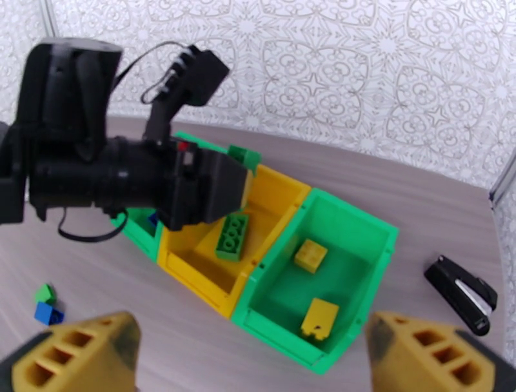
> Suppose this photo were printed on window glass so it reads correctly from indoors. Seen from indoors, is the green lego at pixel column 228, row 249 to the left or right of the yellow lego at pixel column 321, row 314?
left
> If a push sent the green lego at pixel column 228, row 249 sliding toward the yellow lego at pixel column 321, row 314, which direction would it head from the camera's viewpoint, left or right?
right
